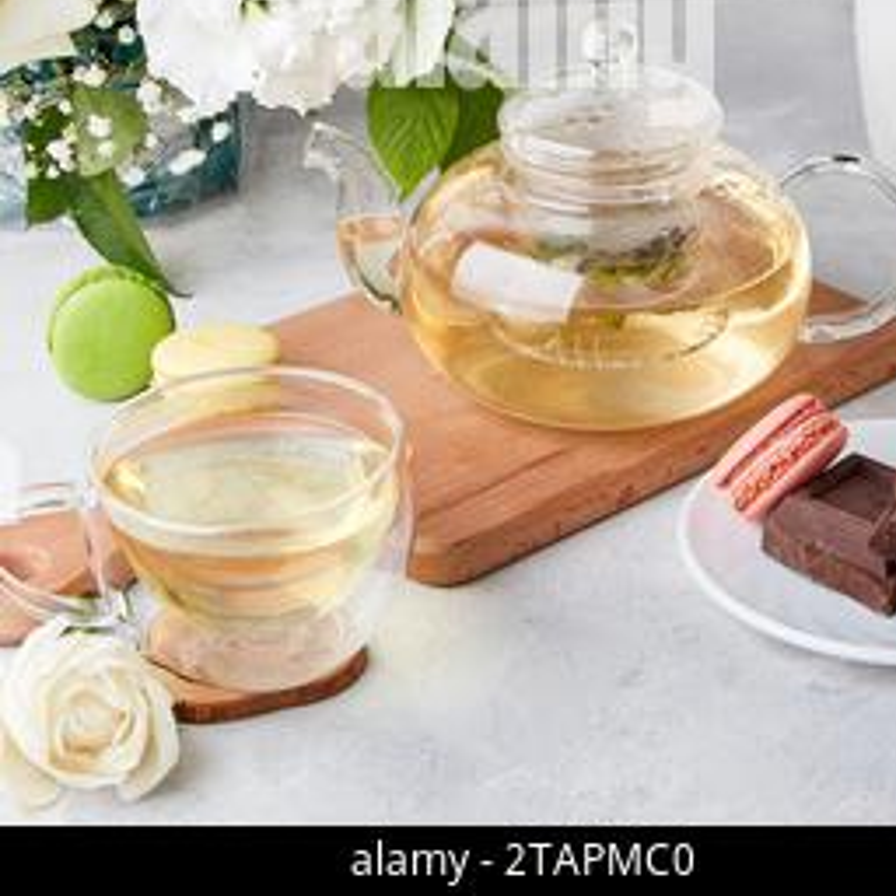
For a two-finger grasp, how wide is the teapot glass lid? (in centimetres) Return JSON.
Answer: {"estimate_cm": 7}
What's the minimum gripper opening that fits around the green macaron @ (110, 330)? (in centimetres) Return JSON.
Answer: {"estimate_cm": 5}
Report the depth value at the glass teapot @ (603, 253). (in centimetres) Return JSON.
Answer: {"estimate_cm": 128}
